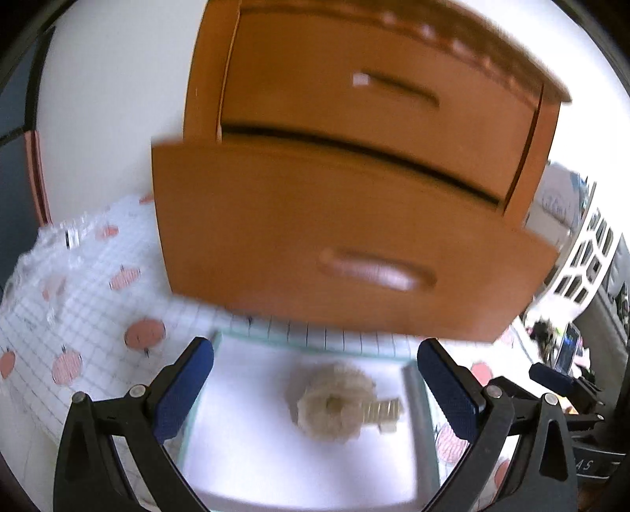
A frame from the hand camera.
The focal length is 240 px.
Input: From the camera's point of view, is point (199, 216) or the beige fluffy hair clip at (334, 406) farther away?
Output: the beige fluffy hair clip at (334, 406)
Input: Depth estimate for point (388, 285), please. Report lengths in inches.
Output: 7.5 inches
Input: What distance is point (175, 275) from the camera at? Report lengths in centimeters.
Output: 20.2 centimeters
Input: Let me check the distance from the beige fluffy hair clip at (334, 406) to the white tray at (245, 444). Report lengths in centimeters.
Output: 11.7 centimeters
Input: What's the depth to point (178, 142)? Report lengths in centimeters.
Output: 13.0 centimeters
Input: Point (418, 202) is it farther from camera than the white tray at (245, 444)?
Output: no
